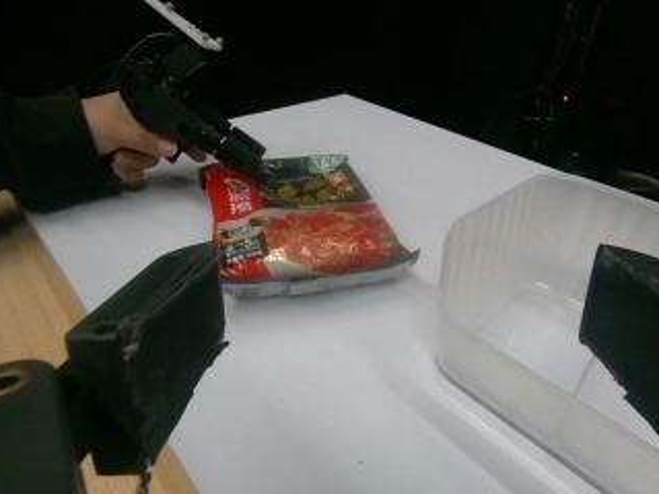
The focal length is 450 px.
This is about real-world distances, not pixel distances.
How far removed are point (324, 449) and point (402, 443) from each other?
41mm

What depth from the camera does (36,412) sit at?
0.178 ft

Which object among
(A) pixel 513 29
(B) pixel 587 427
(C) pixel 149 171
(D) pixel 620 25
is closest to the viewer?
(B) pixel 587 427

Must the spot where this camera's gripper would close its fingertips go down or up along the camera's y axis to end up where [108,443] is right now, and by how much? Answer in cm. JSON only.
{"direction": "down", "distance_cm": 2.3}

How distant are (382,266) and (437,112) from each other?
5.299 ft

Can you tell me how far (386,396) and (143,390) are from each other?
0.697 feet

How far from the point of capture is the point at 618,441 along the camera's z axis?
0.185m

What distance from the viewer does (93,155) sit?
1.351 ft

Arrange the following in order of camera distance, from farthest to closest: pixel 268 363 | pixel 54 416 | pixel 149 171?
pixel 149 171
pixel 268 363
pixel 54 416

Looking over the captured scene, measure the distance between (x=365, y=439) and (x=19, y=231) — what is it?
15.31 inches

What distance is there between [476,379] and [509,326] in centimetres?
8.0

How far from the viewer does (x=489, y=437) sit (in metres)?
0.236

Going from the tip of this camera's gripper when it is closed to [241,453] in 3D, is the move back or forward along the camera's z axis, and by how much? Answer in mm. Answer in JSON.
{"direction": "forward", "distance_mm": 119}

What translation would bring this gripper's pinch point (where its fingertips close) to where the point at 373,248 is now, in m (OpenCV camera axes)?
(0.016, -0.006, 0.206)

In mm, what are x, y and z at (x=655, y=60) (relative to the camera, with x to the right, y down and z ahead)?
(1017, -581, 1320)

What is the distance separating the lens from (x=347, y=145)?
0.579 metres

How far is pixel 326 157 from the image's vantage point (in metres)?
0.465

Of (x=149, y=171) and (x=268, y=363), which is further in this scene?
(x=149, y=171)

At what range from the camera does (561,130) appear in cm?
201.7

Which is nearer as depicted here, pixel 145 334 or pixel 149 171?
pixel 145 334

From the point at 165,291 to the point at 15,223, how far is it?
1.540 ft

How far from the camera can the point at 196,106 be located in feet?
1.414

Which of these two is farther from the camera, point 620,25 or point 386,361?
point 620,25

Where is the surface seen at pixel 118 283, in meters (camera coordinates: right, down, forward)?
(-0.157, 0.027, 0.344)

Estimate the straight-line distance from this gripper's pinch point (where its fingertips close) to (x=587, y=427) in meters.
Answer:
0.152

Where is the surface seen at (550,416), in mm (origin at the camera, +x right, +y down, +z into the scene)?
(108, 83, 210)

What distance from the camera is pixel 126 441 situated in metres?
0.067
